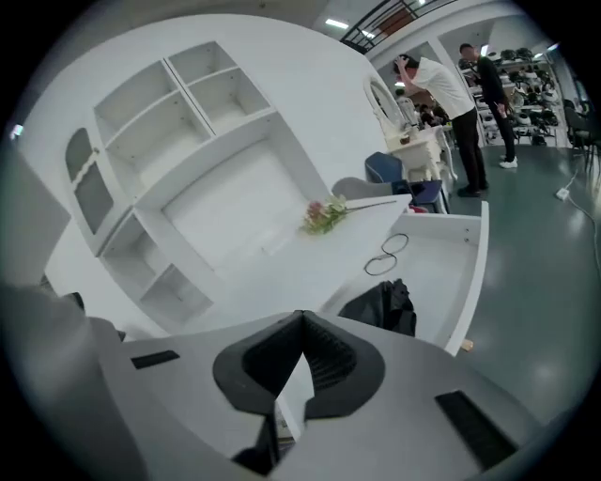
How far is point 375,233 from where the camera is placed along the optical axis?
342 millimetres

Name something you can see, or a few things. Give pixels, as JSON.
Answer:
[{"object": "umbrella", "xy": [385, 306]}, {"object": "drawer", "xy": [473, 272]}]

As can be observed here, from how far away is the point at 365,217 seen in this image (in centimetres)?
42.5

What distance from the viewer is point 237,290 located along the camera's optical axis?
50.8cm

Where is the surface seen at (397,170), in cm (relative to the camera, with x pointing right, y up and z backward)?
(86.5, 63.5, -107.0)

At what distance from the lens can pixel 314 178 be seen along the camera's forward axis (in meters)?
0.68

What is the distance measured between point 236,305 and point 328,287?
32.8 cm

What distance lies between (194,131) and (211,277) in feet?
2.54

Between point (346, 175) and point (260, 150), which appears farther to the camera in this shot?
point (346, 175)

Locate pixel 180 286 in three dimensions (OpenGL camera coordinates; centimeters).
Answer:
(-66.9, -25.2, -61.8)

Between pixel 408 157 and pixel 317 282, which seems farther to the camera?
pixel 408 157

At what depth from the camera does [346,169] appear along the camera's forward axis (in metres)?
1.00

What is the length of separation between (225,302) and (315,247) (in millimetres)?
398

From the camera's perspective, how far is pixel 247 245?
762 millimetres

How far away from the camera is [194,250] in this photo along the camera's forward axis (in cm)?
64.1

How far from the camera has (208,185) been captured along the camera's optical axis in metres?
0.64

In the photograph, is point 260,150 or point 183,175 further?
point 260,150

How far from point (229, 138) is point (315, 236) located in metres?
0.55
